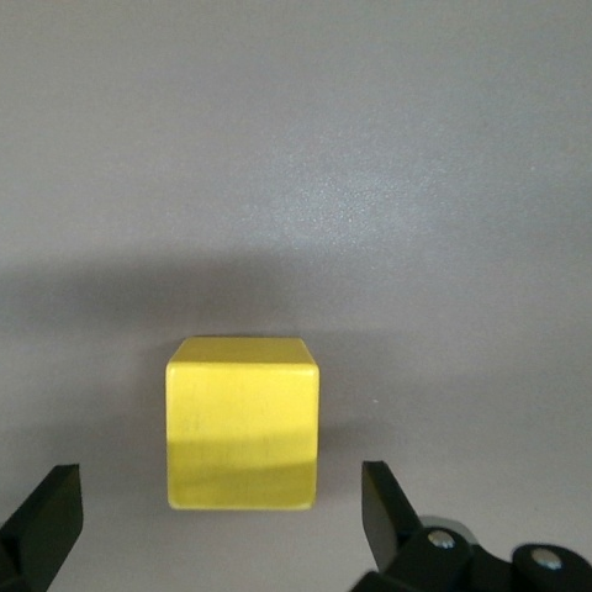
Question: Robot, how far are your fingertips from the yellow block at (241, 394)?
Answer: Looks like 30mm.

